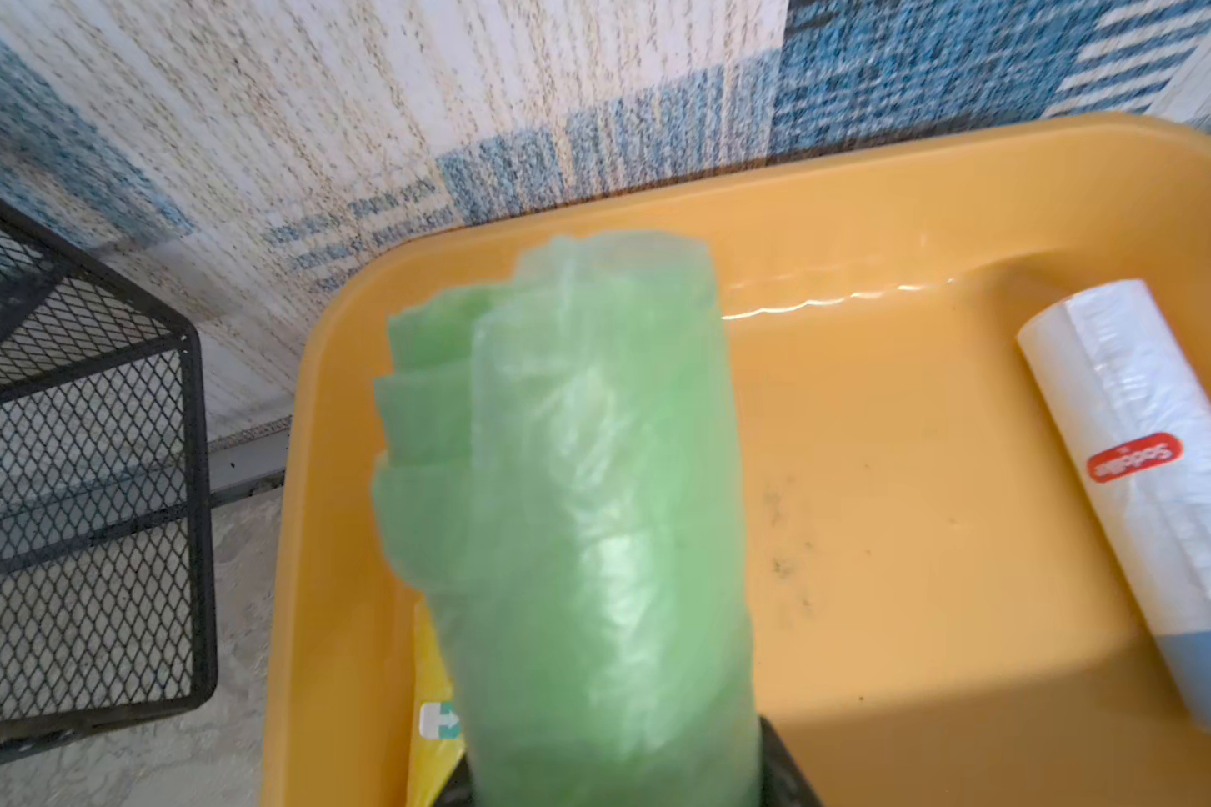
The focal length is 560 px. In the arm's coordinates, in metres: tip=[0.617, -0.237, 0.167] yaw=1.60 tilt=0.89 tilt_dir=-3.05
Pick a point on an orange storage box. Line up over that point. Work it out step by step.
Orange storage box: at (968, 695)
Going straight down, the gripper lands at: (657, 708)
Offset right in the image ≈ 0.114 m
Offset up in the image ≈ 0.004 m
Image right, in the arm's axes = (cos(yaw), sin(yaw)) = (cos(1.60), sin(1.60)) = (-0.029, 1.000)
Image up, in the arm's axes = (-sin(yaw), cos(yaw)) = (-1.000, -0.029)
Move = offset right × image right + offset up × image up = 0.114 × (-0.029, 1.000) + 0.004 × (-1.000, -0.029) = (-0.007, 0.114) m
Target = tip + move = (0.617, -0.237) + (-0.007, 0.114) = (0.610, -0.123) m
Length of the move = √((-0.007)² + 0.114²) = 0.114 m
Lined up before the move (within 0.02 m)? 0.114 ≥ 0.02, so no
